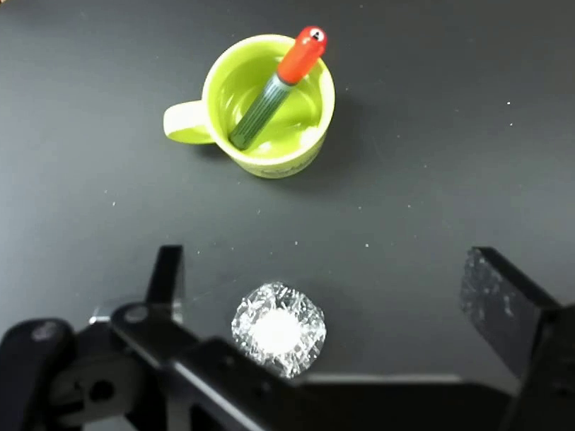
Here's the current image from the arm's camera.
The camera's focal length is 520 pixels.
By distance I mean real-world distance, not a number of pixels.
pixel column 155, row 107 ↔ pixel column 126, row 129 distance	3.1 centimetres
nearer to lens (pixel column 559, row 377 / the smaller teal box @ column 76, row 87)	not in this picture
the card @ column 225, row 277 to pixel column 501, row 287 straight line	can't see any card
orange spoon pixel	no orange spoon in view
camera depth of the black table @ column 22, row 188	43.8 centimetres
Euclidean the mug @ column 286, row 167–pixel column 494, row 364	22.6 centimetres
